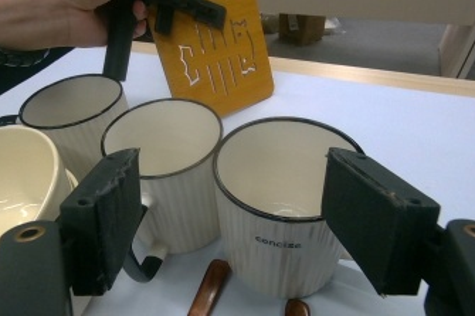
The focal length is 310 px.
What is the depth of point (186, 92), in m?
0.348
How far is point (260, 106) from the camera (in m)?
0.393
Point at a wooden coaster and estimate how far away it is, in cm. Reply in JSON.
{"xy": [216, 60], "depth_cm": 35.8}
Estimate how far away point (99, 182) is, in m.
0.076
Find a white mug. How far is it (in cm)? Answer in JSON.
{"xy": [284, 248], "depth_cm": 16.6}
